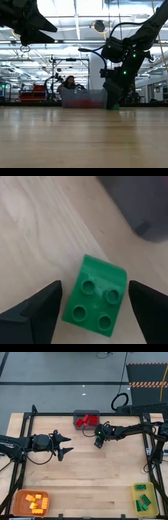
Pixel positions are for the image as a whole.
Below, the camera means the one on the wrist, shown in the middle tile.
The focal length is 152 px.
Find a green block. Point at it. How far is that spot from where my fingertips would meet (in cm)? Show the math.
Where the fingertips would meet: pixel (94, 286), depth ~ 10.9 cm
Green block: pixel (95, 296), depth ~ 8.6 cm
Ahead = object depth - fingertip depth = 8.6 - 10.9 = -2.3 cm
Right of the fingertips ~ -0.2 cm
Down from the fingertips ~ 0.1 cm
Straight-line distance = sqrt(ahead**2 + right**2 + down**2) = sqrt((-2.3)**2 + (-0.2)**2 + 0.1**2) = 2.3 cm
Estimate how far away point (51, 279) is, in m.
0.106
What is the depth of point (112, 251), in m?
0.113
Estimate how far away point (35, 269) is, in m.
0.106
